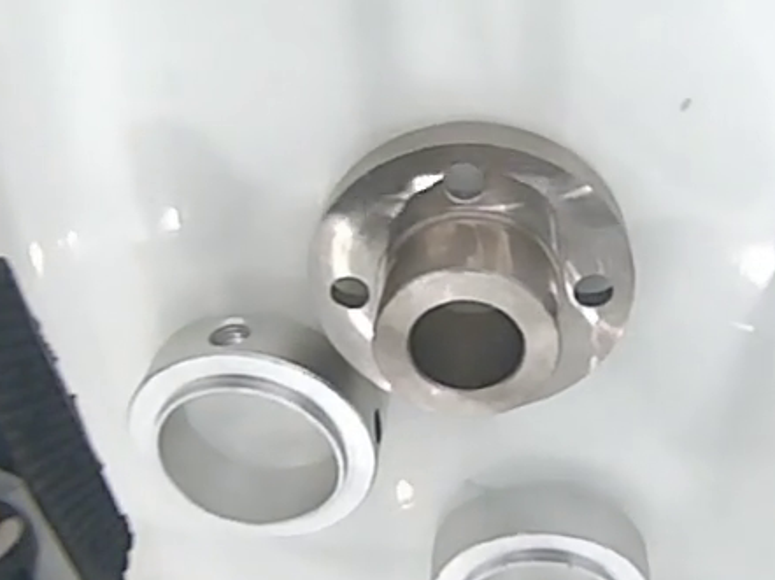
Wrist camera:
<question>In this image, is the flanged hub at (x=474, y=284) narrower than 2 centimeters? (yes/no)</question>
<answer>No.</answer>
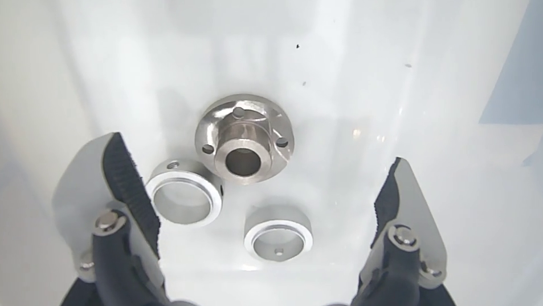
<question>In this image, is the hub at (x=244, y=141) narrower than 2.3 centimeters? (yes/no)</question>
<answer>No.</answer>
